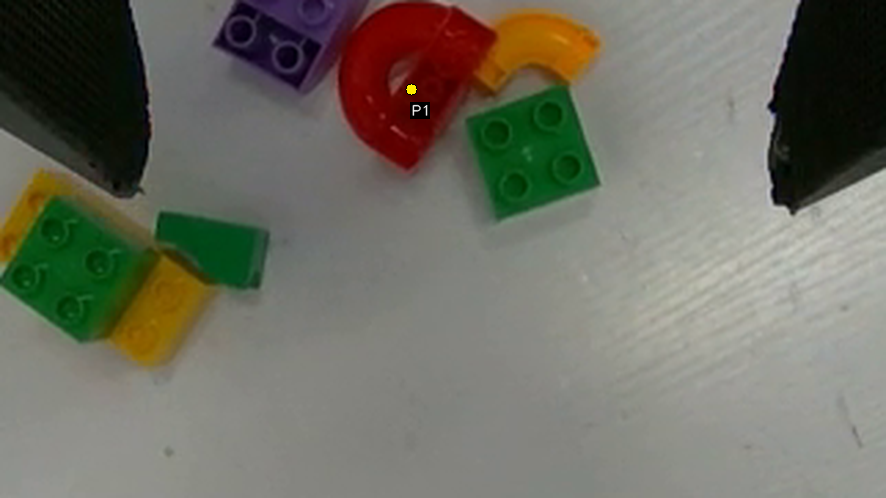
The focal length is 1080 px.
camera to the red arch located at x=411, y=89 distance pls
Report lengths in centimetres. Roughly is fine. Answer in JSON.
{"answer_cm": 32}
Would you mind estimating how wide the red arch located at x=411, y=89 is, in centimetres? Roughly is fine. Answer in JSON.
{"answer_cm": 4}
